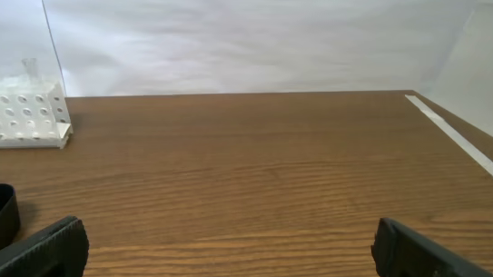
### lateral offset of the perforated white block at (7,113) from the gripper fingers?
Left by 323 mm

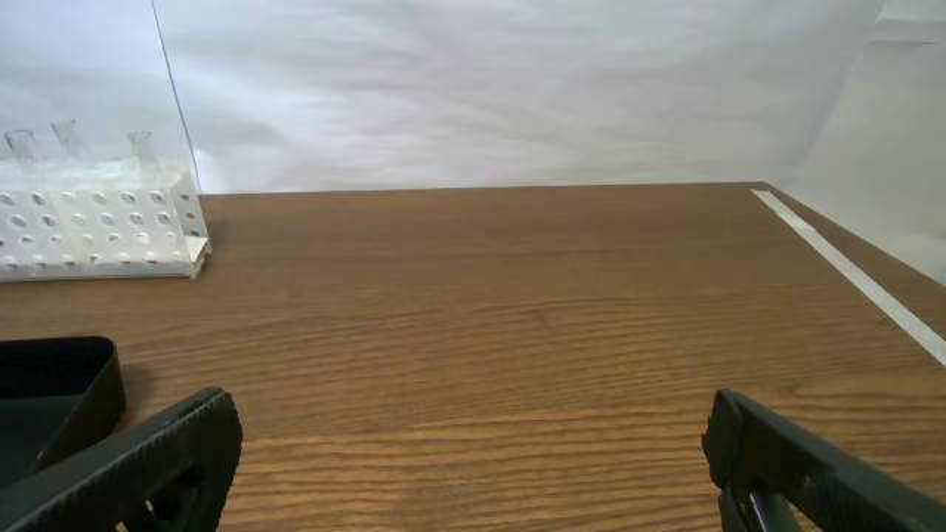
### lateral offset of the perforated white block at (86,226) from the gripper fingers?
Left by 341 mm

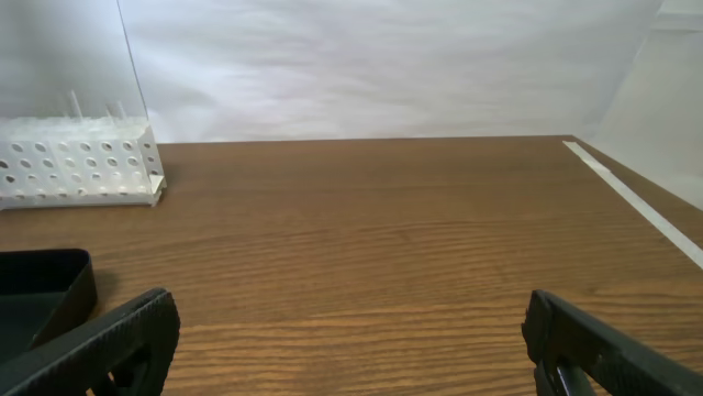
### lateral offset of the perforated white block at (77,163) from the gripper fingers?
Left by 327 mm

